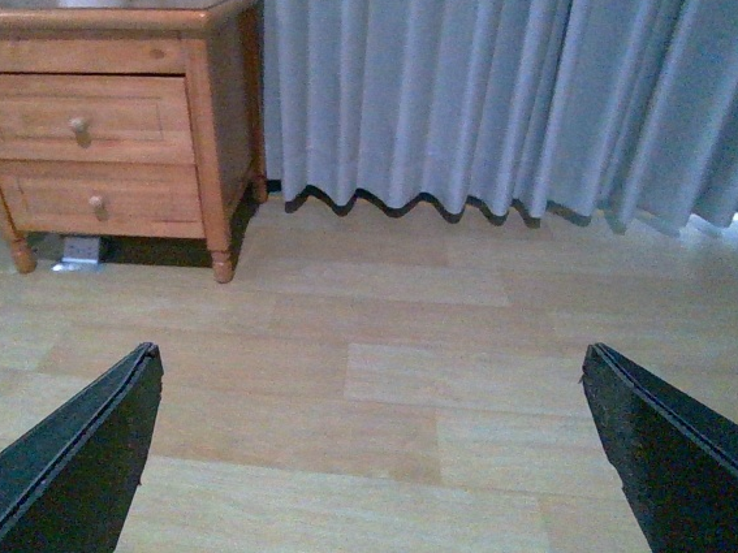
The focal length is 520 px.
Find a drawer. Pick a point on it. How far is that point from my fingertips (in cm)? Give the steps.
Where the fingertips would meet: pixel (367, 363), depth ≈ 10.0 cm
Drawer: pixel (33, 117), depth ≈ 85.1 cm
Ahead = object depth − fingertip depth = 85.1 − 10.0 = 75.1 cm
Right of the fingertips ≈ -49.4 cm
Down from the fingertips ≈ -23.7 cm
Distance = √(ahead² + right² + down²) = √(75.1² + (-49.4)² + (-23.7)²) = 93.0 cm
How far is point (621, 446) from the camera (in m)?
0.089
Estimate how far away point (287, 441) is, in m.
0.727
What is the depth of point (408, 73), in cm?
105.7
